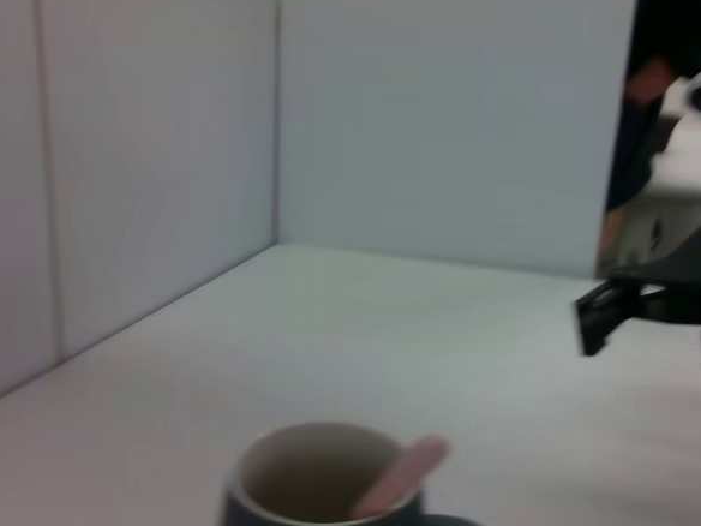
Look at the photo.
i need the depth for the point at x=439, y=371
604 mm
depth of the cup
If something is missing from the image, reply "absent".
327 mm
